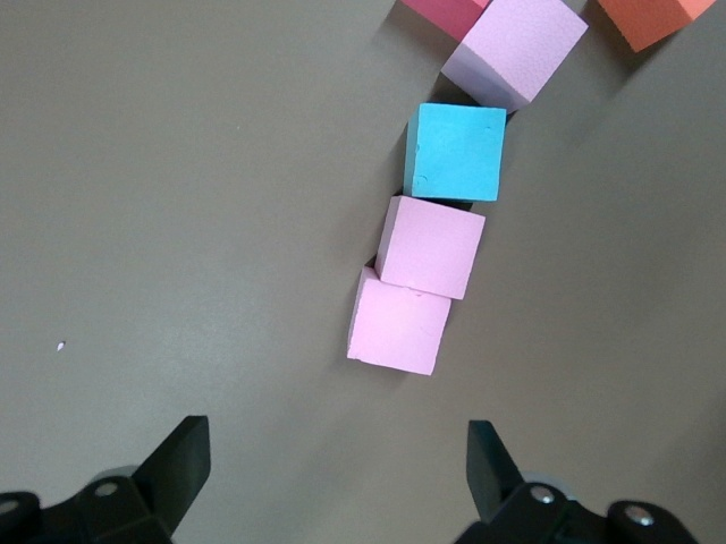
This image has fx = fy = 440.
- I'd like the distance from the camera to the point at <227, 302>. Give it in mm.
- Close to 365 mm.
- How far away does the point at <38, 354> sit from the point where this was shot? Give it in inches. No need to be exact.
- Somewhere near 14 in.
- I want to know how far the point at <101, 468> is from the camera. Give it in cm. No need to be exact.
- The point at <101, 468> sits about 38 cm away.
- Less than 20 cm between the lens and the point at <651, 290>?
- No.
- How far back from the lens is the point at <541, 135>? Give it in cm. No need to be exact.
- The point at <541, 135> sits about 35 cm away.
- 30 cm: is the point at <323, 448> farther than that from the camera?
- Yes.
